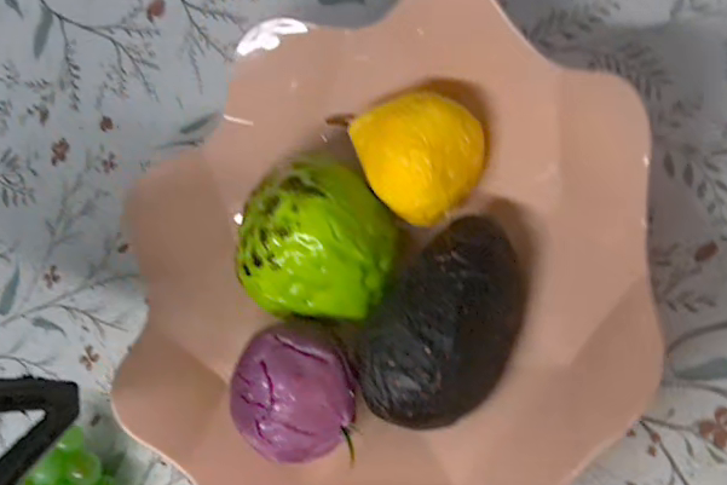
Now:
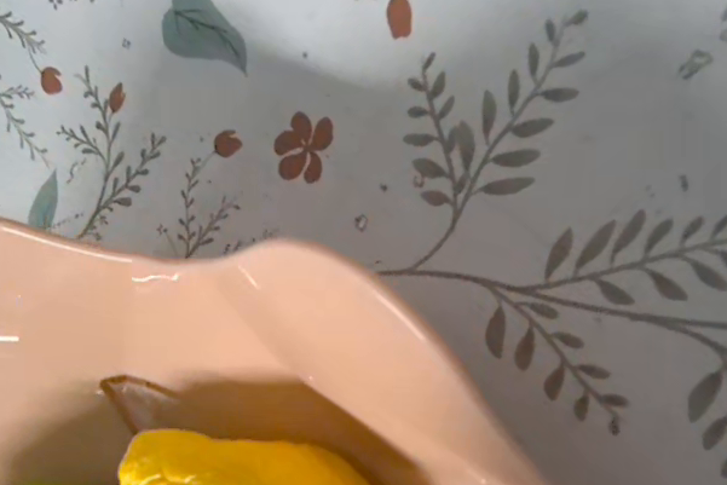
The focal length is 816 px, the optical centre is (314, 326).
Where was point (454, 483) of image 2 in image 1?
[493, 72]
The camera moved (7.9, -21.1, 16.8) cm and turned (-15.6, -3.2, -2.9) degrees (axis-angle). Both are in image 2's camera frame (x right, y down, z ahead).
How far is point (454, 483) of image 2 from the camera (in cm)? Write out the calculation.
In image 1: (493, 72)
Lens distortion: small, but non-square pixels can throw off triangulation
Estimated depth ~ 13.6 cm
